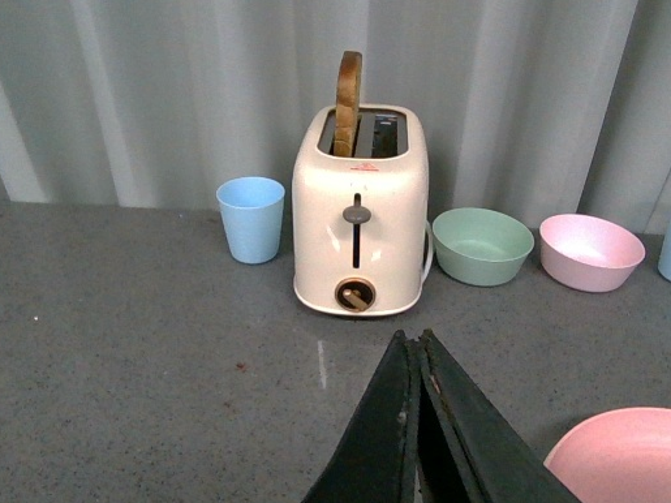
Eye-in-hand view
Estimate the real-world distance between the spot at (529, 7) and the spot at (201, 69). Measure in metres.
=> I'd say 0.393 m.
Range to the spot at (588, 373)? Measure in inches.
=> Roughly 19.1 in.
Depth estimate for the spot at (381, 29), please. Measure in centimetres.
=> I'd estimate 60.5 cm.
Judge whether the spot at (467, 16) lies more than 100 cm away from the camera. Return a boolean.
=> false
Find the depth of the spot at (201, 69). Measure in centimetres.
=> The camera is 63.5 cm from the spot at (201, 69).
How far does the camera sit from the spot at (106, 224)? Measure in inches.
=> Estimated at 28.3 in.
